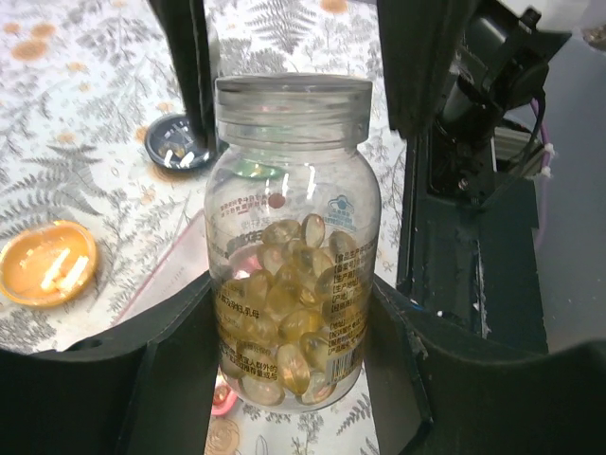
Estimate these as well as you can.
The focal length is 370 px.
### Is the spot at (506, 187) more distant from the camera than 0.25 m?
yes

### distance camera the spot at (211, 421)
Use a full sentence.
The camera sees the spot at (211, 421) at a depth of 0.264 m.

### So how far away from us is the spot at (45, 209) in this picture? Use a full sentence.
The scene depth at the spot at (45, 209) is 0.340 m.

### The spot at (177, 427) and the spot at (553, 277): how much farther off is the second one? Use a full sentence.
The depth gap between the spot at (177, 427) and the farther spot at (553, 277) is 0.258 m.

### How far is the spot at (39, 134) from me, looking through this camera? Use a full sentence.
The z-distance from the camera to the spot at (39, 134) is 0.384 m.

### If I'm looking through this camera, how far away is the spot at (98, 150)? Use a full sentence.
The spot at (98, 150) sits 0.379 m from the camera.

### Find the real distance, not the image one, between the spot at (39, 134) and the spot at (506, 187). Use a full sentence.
A string stretched from the spot at (39, 134) to the spot at (506, 187) would measure 0.496 m.

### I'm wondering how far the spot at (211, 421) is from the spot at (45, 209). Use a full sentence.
The 3D distance between the spot at (45, 209) and the spot at (211, 421) comes to 0.244 m.

